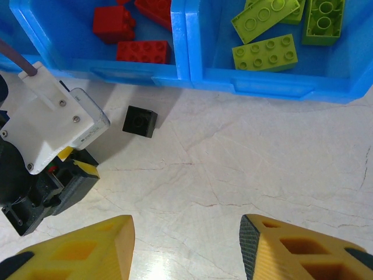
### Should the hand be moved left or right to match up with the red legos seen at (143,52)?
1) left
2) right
1)

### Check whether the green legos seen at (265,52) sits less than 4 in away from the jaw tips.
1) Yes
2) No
2)

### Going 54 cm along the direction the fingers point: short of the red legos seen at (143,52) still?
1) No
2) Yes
1)

